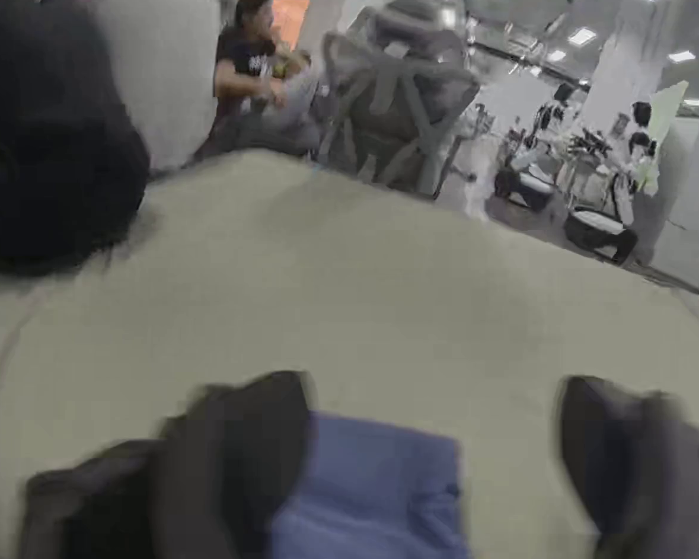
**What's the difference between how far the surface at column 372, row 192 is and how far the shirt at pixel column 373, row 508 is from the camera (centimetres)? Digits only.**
80.0

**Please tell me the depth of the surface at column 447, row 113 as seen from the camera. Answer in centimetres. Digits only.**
93.4

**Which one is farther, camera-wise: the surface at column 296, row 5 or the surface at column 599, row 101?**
surface at column 296, row 5

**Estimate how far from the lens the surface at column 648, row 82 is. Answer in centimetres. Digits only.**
334.8

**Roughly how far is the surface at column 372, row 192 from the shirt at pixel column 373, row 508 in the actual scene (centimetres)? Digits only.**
91.2

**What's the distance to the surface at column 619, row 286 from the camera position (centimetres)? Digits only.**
76.3

